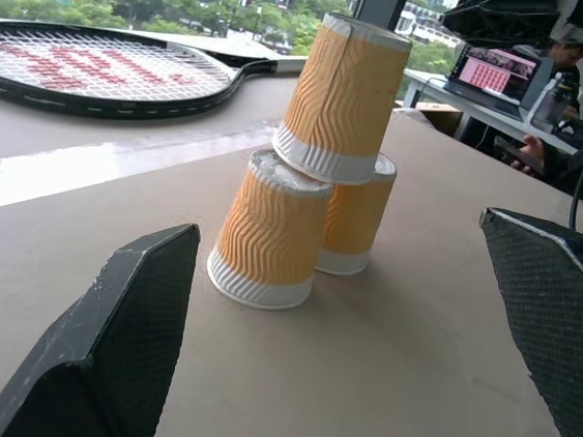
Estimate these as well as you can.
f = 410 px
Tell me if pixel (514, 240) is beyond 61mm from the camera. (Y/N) Y.
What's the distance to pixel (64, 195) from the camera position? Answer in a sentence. Measured from the camera, pixel (64, 195) is 290mm away.
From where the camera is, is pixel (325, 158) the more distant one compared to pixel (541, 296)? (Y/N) Y.
